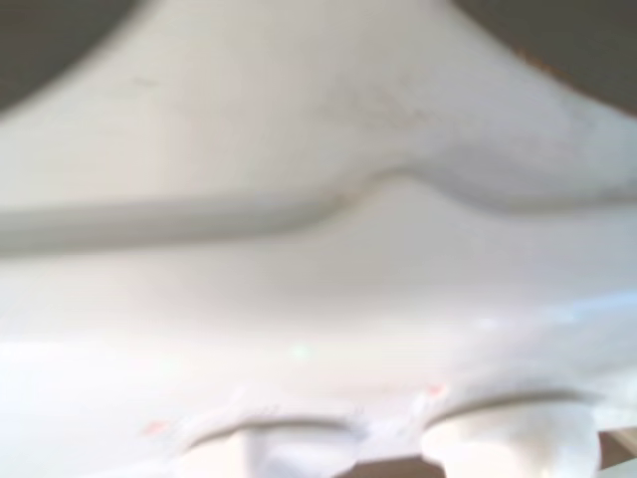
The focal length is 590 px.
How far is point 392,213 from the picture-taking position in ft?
0.394

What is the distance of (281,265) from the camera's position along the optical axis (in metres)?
0.118

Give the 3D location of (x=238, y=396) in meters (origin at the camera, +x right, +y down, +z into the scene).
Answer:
(-0.021, 0.036, 0.139)

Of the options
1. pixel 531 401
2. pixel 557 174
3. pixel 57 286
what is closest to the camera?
pixel 57 286

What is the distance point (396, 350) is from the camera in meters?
0.128

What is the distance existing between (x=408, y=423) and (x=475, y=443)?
2.0 centimetres

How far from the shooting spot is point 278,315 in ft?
0.389

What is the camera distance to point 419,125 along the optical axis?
0.131 m

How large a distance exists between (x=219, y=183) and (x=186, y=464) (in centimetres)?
8.5

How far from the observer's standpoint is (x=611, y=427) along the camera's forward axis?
210 mm

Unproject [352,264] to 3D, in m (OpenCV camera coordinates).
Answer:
(0.005, 0.004, 0.119)

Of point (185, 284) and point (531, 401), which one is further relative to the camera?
point (531, 401)

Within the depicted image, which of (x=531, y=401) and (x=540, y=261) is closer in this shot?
(x=540, y=261)

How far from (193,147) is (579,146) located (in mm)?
85

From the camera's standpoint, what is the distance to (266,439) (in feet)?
0.503

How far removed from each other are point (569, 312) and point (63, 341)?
0.336 ft

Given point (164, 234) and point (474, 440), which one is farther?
point (474, 440)

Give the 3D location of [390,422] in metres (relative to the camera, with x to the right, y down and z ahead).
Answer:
(0.018, 0.052, 0.173)

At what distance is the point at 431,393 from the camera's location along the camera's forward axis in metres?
0.155

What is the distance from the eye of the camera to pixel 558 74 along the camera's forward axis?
0.131 m

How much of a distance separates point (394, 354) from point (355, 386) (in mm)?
18

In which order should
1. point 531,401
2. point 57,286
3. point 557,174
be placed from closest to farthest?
point 57,286, point 557,174, point 531,401

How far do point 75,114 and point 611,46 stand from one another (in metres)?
0.115
